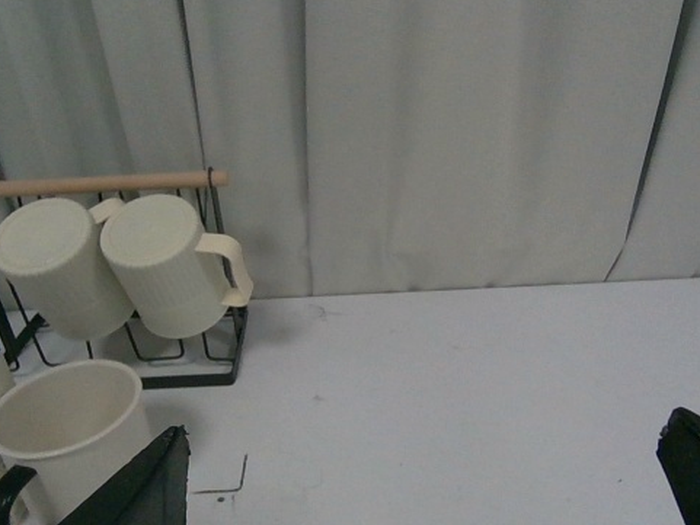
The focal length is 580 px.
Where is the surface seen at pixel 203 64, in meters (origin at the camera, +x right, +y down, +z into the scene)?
(-0.122, -0.164, 0.491)

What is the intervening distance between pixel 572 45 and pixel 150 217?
0.380 meters

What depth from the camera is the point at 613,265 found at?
649 mm

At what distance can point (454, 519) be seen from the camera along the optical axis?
384mm

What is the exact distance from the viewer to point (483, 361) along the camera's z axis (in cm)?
54.4

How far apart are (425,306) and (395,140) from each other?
7.34 inches

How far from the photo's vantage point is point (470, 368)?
533mm

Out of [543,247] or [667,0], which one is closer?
[667,0]

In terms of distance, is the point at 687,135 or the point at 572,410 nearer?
the point at 572,410

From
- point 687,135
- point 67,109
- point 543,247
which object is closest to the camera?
point 67,109

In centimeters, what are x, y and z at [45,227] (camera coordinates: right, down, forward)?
(-22.7, -2.6, 43.4)

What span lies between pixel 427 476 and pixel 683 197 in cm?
40.4

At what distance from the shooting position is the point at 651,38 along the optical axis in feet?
1.651

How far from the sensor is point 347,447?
447mm

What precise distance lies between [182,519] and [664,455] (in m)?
0.083

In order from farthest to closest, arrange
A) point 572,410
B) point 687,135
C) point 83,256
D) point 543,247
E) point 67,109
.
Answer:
point 543,247, point 687,135, point 67,109, point 572,410, point 83,256

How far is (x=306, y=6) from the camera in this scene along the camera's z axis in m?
0.479

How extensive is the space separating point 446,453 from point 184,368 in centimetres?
25.3

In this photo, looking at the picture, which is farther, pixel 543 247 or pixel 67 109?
pixel 543 247

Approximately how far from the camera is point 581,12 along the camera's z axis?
49.2cm

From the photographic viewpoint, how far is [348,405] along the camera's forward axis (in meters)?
0.493

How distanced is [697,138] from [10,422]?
0.623m

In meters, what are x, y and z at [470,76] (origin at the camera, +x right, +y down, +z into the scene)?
(0.106, -0.163, 0.518)
